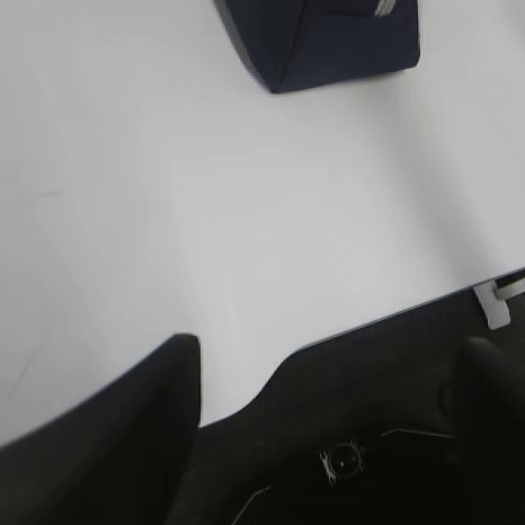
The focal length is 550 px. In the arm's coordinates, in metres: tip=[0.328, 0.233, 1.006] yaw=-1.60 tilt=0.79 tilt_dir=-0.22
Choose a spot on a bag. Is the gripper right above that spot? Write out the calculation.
Bag: at (304, 44)
Going straight down, the gripper lands at: (222, 477)
Error right in the picture ≈ 0.016 m
Error up in the picture ≈ 0.275 m
Picture right, in the arm's axes = (cos(yaw), sin(yaw)) = (cos(-1.60), sin(-1.60)) = (-0.029, -1.000)
Picture up, in the arm's axes = (-sin(yaw), cos(yaw)) = (1.000, -0.029)
Move = error right * picture right + error up * picture up = 0.016 * (-0.029, -1.000) + 0.275 * (1.000, -0.029) = (0.275, -0.024) m
Target = tip + move = (0.328, 0.233) + (0.275, -0.024) = (0.603, 0.209) m
Distance to move = sqrt(0.275^2 + (-0.024)^2) = 0.276 m
Lined up (within 0.02 m)? 0.276 >= 0.02, so no
